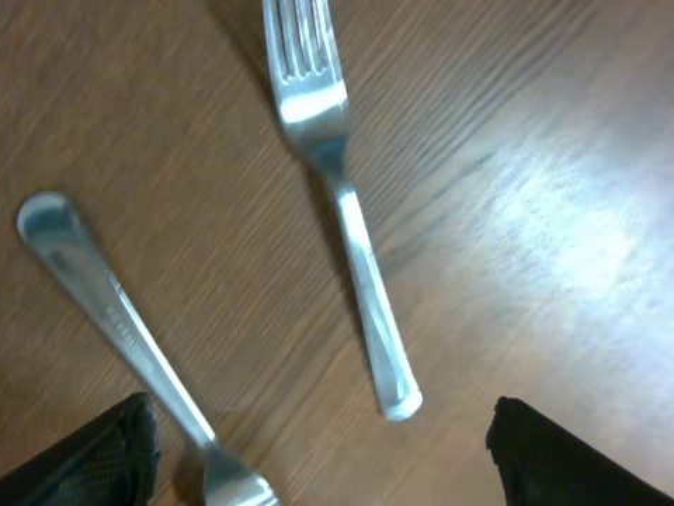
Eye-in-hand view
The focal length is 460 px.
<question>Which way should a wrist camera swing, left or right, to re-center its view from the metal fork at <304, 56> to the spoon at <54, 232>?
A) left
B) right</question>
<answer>A</answer>
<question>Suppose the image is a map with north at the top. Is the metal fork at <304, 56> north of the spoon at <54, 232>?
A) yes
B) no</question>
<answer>A</answer>
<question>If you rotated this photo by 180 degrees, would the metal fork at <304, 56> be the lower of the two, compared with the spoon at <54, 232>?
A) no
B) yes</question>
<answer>B</answer>
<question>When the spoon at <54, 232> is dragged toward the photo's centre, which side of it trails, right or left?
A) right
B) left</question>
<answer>B</answer>
